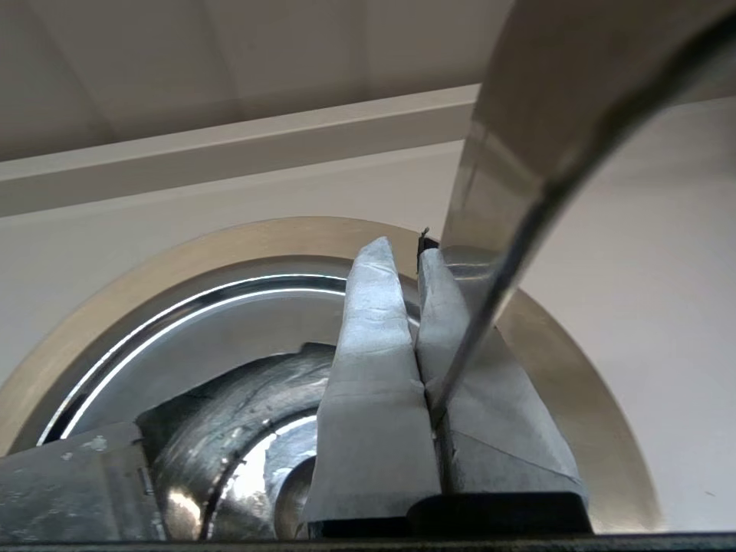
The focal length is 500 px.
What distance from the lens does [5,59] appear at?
0.841 feet

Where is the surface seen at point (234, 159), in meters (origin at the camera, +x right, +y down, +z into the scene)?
(-0.080, -0.070, 0.295)

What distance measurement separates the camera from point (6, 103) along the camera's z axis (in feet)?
0.91

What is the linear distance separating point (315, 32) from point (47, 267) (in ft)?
0.66

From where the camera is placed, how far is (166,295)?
0.832ft

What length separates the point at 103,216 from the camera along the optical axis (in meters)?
0.30

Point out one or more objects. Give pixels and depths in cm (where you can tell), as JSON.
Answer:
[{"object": "collar", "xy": [126, 287], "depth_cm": 25.6}, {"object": "flat steel ladle handle", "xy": [528, 115]}]

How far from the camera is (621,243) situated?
266 mm

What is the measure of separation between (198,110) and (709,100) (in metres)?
0.32

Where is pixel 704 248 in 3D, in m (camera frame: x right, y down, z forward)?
(0.181, -0.015, 0.261)

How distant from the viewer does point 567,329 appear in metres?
0.25

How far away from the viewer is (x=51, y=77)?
26.8 centimetres

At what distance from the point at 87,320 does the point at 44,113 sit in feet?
0.43

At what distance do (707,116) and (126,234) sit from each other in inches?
14.25

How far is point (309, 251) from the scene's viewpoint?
264 millimetres
